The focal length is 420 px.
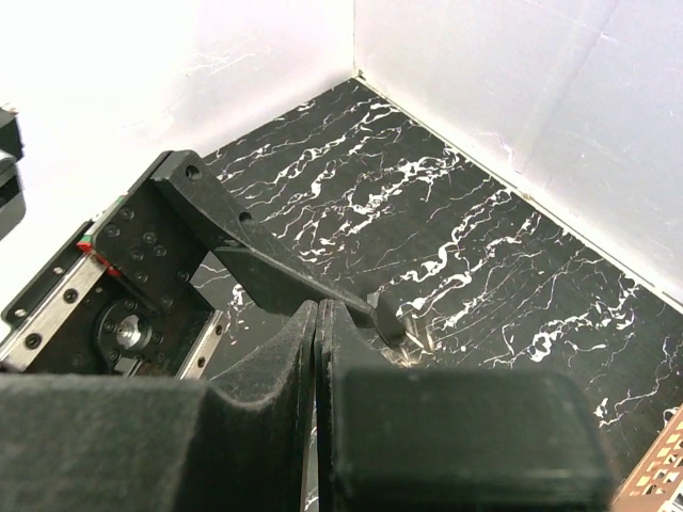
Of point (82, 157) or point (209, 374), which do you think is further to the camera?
point (82, 157)

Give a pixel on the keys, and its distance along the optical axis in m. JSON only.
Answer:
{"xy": [411, 329], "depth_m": 0.536}

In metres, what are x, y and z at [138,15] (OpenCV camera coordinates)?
(-0.257, -0.308, 0.523)

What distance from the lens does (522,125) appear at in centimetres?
61.6

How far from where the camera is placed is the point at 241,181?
66.9 cm

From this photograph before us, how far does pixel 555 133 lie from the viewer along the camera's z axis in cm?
58.3

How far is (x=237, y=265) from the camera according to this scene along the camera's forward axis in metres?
0.209

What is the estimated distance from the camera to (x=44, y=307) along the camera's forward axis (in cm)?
15.2

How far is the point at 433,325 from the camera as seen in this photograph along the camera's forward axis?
21.12 inches

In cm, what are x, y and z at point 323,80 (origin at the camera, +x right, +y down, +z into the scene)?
(-3.5, -34.2, 79.8)

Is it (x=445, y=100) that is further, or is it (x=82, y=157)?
(x=445, y=100)

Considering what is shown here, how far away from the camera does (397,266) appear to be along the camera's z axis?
1.917ft

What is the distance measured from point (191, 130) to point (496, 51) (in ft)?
1.586

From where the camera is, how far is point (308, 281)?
0.666ft

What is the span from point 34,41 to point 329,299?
1.677 ft

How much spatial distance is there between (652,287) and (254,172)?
0.603m

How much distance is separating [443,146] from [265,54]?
13.08 inches
